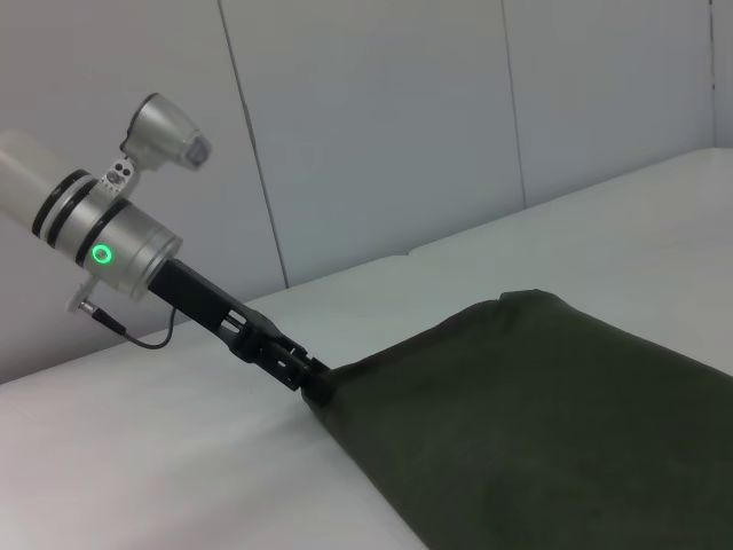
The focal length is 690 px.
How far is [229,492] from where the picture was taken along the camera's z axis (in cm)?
46.1

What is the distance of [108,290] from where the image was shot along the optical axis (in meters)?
0.81

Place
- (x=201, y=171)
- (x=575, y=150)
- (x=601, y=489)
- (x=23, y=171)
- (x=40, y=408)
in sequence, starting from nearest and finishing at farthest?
(x=601, y=489) → (x=23, y=171) → (x=40, y=408) → (x=201, y=171) → (x=575, y=150)

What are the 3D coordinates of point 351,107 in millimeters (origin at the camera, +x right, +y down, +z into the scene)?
(-28, -217, 882)

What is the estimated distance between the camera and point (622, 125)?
3.529 ft

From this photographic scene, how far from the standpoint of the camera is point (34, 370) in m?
0.79

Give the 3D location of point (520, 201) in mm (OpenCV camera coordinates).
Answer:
(218, -113, 1025)

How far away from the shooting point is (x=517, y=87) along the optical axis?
3.217 feet

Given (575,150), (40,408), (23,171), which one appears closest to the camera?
(23,171)

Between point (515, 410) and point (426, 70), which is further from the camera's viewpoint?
point (426, 70)

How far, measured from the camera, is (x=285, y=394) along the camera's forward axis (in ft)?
1.92

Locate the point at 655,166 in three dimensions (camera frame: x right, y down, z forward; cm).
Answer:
(44.8, -17.6, 111.0)

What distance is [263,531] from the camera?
414mm

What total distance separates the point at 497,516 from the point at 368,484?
91 mm

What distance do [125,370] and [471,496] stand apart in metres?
0.44

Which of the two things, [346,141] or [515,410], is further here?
[346,141]

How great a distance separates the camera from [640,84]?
107.2 centimetres

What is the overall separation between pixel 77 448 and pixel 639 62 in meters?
0.94

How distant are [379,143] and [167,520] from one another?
58.6 centimetres

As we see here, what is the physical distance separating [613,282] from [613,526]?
1.190 ft

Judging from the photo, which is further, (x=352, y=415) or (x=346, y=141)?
(x=346, y=141)

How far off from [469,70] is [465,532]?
0.71 metres

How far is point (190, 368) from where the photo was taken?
0.68 m
